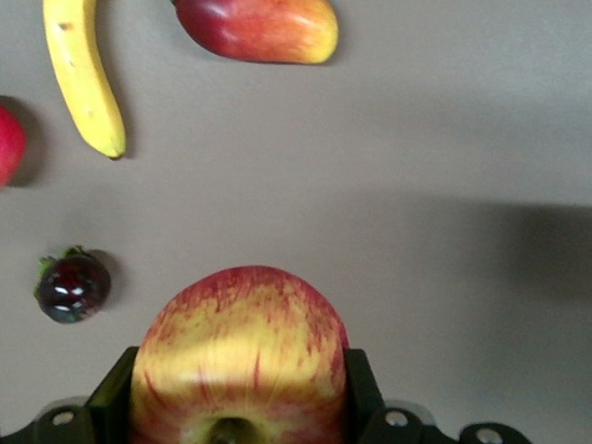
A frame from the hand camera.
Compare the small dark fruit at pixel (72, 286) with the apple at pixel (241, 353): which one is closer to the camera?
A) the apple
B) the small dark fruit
A) the apple
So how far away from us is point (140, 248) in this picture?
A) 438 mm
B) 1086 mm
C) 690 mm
A) 438 mm
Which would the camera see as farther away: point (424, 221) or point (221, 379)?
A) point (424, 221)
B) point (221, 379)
A) point (424, 221)
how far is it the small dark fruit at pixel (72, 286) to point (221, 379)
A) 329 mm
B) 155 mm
A) 329 mm
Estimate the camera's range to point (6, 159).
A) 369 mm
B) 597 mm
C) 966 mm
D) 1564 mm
A) 369 mm
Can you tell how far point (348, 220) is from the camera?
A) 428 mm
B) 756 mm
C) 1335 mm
A) 428 mm
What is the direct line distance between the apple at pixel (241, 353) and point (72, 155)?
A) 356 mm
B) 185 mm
A) 356 mm
